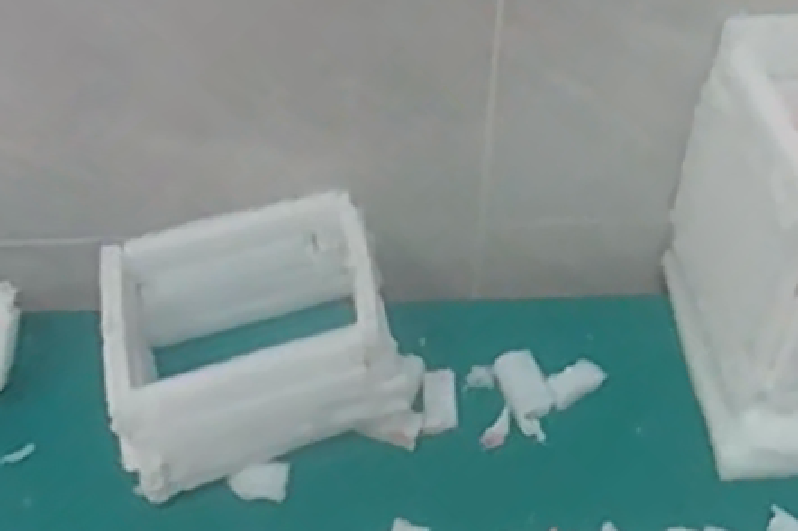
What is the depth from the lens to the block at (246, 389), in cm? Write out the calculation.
Edges: (118, 444), (420, 360)
Real size parallel to the image plane ≈ 25.9 cm
Size in pixels = √((420 - 118)² + (444 - 360)²) = 313 px
Focal length ≈ 1080 px
Distance from the camera = focal length · real size / size in pixels = 1080 · 25.9 / 313 = 89.4 cm
